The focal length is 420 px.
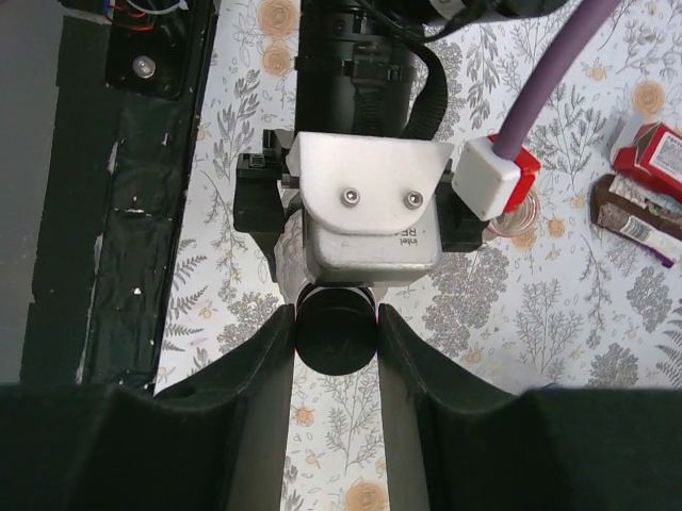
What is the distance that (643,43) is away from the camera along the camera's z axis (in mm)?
448

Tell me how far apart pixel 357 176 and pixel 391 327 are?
4.6 centimetres

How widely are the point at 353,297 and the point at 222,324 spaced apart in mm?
301

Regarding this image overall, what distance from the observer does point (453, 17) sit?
0.515 ft

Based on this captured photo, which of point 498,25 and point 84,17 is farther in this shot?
point 498,25

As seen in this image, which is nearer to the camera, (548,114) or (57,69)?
(57,69)

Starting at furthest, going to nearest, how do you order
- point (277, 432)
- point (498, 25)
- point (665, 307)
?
point (665, 307) > point (498, 25) > point (277, 432)

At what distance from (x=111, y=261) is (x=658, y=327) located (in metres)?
0.59

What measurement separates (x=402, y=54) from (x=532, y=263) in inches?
13.33

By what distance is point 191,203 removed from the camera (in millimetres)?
404

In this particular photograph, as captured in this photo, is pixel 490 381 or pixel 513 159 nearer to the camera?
pixel 513 159

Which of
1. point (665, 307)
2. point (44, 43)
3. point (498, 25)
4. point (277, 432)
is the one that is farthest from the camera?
point (665, 307)

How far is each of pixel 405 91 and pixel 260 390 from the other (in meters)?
0.15

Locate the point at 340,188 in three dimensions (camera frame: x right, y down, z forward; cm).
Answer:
(0.0, -2.1, 12.5)

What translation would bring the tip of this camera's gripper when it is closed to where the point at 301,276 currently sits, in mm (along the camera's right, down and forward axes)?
(-15, -13, 20)

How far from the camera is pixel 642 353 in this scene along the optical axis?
1.559ft

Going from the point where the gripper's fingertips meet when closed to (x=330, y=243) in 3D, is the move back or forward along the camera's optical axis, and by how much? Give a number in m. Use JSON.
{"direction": "back", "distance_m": 0.025}

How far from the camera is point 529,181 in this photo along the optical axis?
11.8cm

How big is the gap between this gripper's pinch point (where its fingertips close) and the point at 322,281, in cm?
1.5

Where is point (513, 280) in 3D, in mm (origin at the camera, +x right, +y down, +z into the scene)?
(185, 22, 450)

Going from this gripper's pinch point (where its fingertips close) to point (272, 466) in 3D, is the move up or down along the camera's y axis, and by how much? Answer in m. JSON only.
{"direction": "down", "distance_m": 0.030}

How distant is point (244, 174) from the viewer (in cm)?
21.8

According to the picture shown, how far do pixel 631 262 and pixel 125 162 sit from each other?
0.55m

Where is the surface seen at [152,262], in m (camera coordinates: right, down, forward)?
(-0.184, 0.002, 0.408)

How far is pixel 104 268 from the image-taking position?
0.40 meters

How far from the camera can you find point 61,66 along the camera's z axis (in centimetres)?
38.3

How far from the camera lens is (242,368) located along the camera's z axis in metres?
0.09
